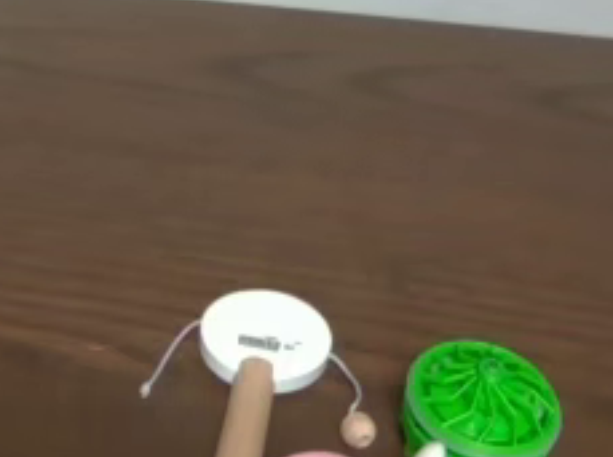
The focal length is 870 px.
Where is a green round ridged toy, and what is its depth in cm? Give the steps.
Position in the image: (480, 396)
Edge pixels: (405, 407), (558, 407)
Size in the image = 558 - 405 = 153 px
Actual size ~ 5.2 cm
Depth = focal length * actual size / size in the image = 870 * 5.2 / 153 = 29.6 cm
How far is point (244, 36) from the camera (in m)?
0.57
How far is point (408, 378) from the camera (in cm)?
29.8
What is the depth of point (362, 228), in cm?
40.7
